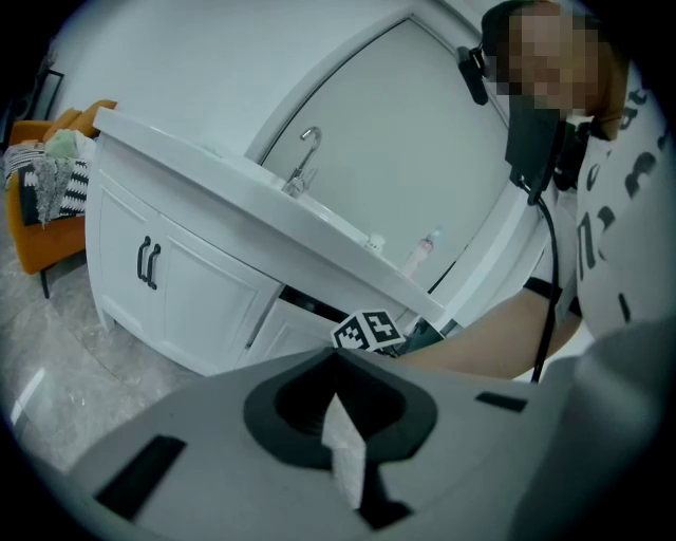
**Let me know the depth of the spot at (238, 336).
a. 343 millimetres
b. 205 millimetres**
a.

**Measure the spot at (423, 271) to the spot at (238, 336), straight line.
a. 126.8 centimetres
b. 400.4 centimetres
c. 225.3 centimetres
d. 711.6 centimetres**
a.

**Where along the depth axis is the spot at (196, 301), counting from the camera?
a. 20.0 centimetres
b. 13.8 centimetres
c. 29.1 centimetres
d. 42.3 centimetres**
c.

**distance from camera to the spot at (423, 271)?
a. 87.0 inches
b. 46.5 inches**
b.

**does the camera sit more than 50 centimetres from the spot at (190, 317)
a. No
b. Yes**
a.

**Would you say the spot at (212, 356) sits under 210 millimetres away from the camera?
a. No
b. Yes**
a.

